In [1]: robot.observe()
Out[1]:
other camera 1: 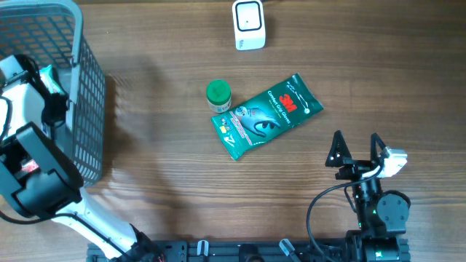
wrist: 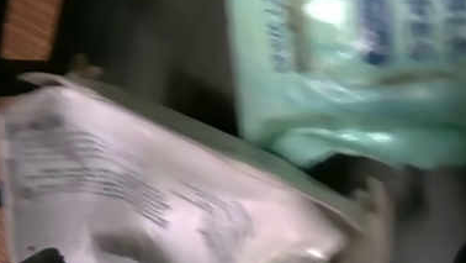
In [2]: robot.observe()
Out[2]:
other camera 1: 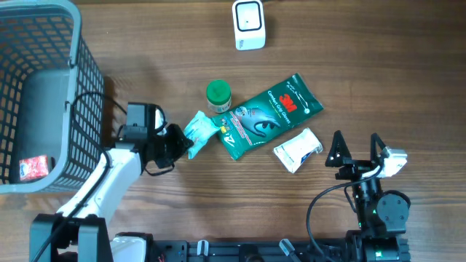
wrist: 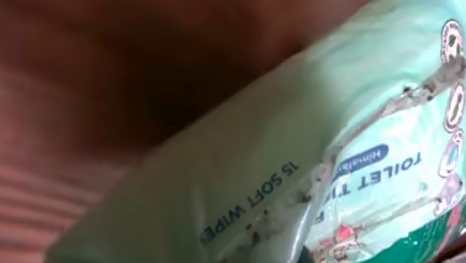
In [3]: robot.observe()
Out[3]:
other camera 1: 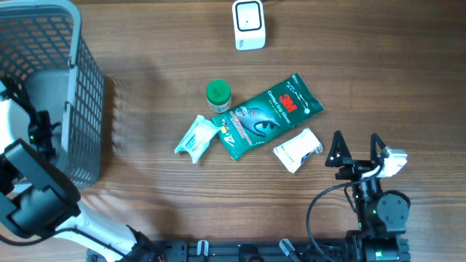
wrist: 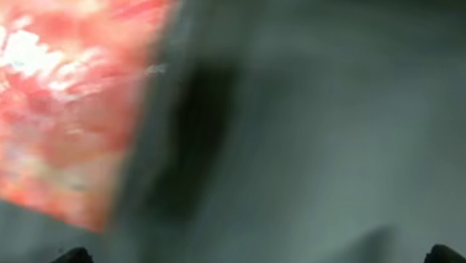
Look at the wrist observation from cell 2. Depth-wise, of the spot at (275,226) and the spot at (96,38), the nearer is the spot at (275,226).
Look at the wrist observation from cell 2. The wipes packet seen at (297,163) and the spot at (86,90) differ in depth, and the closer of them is the wipes packet seen at (297,163).
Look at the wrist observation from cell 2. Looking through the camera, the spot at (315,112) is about 7.8 centimeters away.
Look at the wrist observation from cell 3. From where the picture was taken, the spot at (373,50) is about 10.8 centimeters away.
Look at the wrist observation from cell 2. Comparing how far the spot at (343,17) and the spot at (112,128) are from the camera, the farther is the spot at (343,17).
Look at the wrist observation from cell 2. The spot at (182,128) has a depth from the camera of 12.8 centimeters.
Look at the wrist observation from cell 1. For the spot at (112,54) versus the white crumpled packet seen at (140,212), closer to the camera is the white crumpled packet seen at (140,212).
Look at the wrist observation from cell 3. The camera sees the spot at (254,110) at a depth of 11.2 centimeters.
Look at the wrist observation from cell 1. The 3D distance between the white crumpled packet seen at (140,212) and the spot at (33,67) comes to 5.2 centimeters.
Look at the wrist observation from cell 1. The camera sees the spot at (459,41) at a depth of 6.2 centimeters.
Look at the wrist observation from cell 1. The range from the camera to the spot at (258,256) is 8.1 centimeters.
